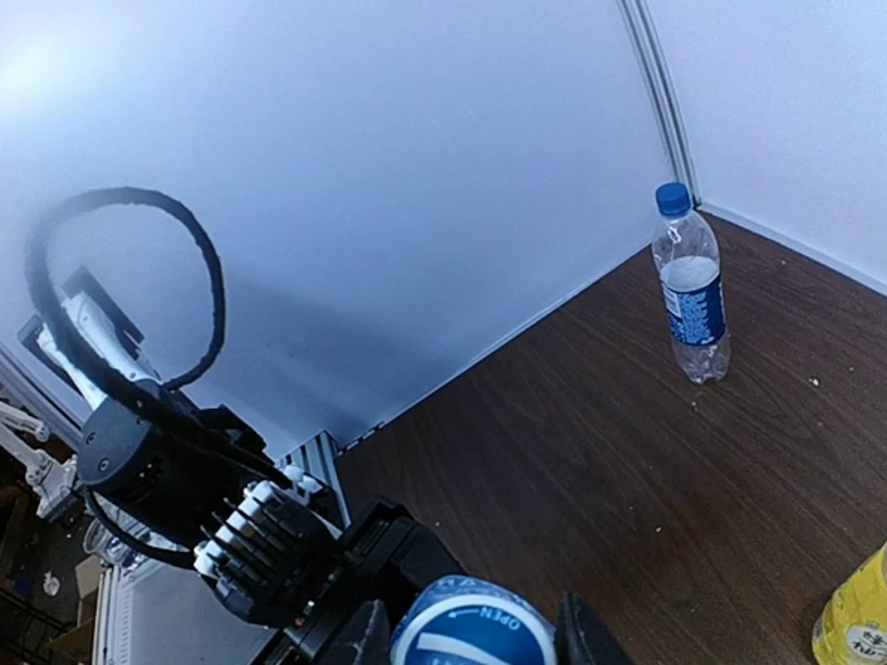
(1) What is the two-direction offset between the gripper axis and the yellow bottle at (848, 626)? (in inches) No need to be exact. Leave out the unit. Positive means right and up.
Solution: [+9, -6]
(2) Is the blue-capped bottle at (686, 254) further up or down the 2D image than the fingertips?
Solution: up
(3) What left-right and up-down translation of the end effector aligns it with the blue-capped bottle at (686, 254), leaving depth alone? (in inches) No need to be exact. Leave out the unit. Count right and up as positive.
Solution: [+8, +0]
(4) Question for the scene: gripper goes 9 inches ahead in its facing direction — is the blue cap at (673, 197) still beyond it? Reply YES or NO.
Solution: YES
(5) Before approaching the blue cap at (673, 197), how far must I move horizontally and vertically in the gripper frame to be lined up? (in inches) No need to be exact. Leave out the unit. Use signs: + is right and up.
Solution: [+7, +2]
